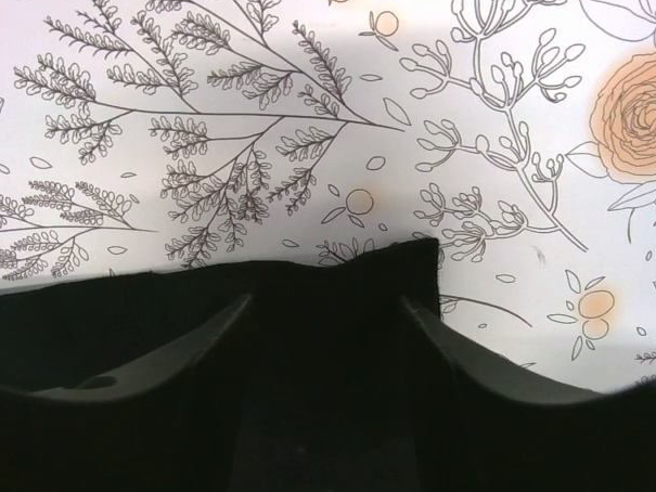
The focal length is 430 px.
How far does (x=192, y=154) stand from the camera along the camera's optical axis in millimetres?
142

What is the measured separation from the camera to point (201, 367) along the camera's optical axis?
88mm

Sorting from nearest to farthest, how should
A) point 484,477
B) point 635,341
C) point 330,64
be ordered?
point 484,477 < point 330,64 < point 635,341

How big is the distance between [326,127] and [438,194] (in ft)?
0.143

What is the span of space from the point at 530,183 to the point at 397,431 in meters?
0.107

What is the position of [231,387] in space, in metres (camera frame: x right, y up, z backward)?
(-0.026, -0.038, -0.114)

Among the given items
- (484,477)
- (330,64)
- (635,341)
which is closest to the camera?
(484,477)

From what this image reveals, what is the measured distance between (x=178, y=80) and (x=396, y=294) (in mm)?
102

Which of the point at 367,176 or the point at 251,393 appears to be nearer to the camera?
the point at 367,176

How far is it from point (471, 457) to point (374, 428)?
4.06 inches

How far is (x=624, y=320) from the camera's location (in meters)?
0.157

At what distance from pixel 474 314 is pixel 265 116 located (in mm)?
102

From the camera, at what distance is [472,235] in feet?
0.487

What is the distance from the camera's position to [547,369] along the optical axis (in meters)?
0.163

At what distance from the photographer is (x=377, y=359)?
16.0 centimetres

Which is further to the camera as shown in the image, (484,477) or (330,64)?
(330,64)

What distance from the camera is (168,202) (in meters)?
0.146

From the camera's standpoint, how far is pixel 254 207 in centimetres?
14.7

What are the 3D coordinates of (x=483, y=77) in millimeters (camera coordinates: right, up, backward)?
(49, 53, -134)

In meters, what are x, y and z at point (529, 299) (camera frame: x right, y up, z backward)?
(0.074, -0.020, -0.155)

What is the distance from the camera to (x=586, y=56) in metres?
0.132

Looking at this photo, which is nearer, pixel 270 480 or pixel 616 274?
pixel 616 274

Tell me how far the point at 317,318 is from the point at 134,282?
67 mm
